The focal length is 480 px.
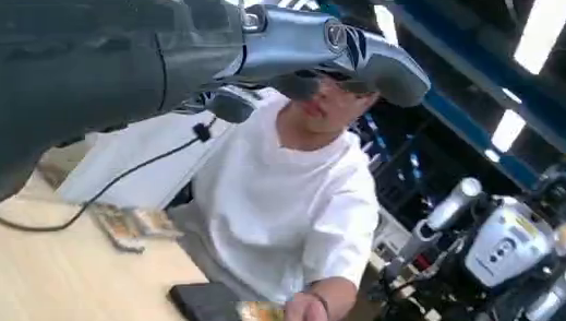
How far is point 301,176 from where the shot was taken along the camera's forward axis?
885 millimetres

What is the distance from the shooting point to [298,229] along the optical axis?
0.888 meters

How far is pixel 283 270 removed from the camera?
0.911 m

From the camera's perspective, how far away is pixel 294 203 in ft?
2.913

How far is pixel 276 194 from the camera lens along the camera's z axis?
0.895 m

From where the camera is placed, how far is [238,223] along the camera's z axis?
904 mm
